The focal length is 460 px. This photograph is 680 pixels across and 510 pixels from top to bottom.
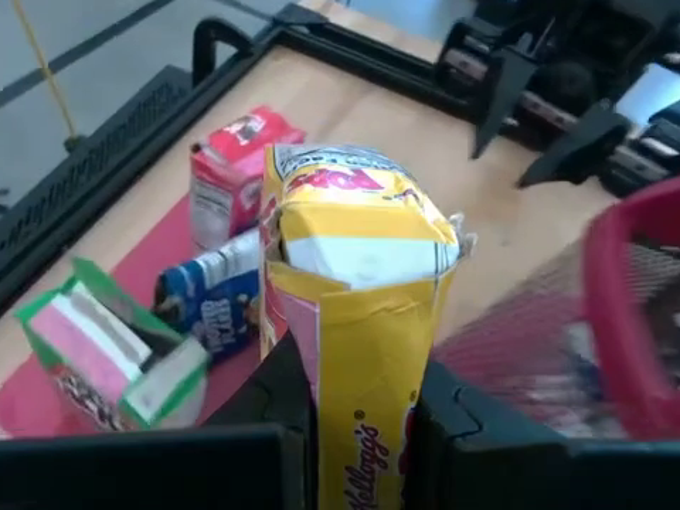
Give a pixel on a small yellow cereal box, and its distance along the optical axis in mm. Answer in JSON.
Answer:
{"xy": [357, 269], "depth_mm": 63}

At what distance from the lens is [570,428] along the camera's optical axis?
7.12 inches

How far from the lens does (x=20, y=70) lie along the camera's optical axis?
1543mm

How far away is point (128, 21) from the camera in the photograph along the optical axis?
6.278 feet

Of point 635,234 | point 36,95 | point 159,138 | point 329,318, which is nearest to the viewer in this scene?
point 329,318

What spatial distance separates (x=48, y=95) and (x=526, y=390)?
180.2cm

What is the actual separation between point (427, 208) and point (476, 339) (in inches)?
8.26

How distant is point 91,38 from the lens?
5.824 feet

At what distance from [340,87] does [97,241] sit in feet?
1.149

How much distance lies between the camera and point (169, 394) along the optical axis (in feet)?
0.564

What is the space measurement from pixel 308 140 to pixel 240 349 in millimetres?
266

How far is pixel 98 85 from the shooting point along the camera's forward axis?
1615mm

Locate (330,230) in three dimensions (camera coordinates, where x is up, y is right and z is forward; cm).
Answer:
(0.3, -0.1, 6.5)

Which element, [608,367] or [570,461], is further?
[608,367]

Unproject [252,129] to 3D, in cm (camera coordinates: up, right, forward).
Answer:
(7.7, -5.4, 27.9)

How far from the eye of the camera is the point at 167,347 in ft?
0.598

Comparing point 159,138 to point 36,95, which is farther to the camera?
point 36,95

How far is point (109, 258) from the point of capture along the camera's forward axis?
333 mm
